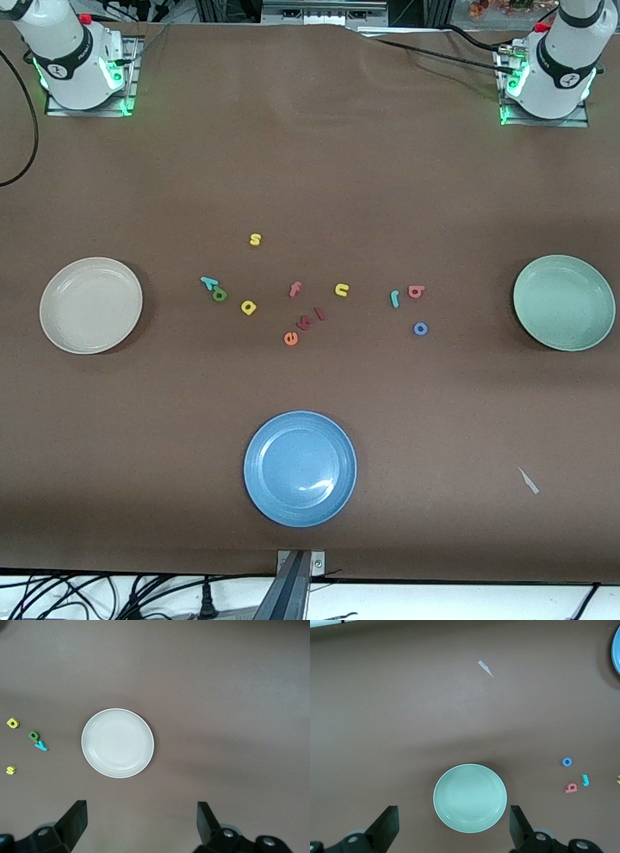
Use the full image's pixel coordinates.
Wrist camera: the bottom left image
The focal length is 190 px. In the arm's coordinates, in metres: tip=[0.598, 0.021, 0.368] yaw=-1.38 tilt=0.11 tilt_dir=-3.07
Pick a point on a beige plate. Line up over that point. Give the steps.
Beige plate: pixel (117, 743)
Where the gripper would land: (152, 728)
Offset right in the picture ≈ -0.099 m
Offset up in the picture ≈ -0.039 m
Picture right, in the arm's axes = (cos(yaw), sin(yaw)) = (cos(-1.38), sin(-1.38)) = (0.190, -0.982)
Picture up, in the arm's axes = (-sin(yaw), cos(yaw)) = (0.982, 0.190)
Move = offset right * picture right + offset up * picture up = -0.099 * (0.190, -0.982) + (-0.039) * (0.982, 0.190) = (-0.057, 0.090) m
Goal = tip + move = (0.598, 0.021) + (-0.057, 0.090) = (0.541, 0.111) m
Length of the move = sqrt((-0.057)^2 + 0.090^2) = 0.107 m
Lined up before moving (within 0.02 m)? 0.107 >= 0.02, so no
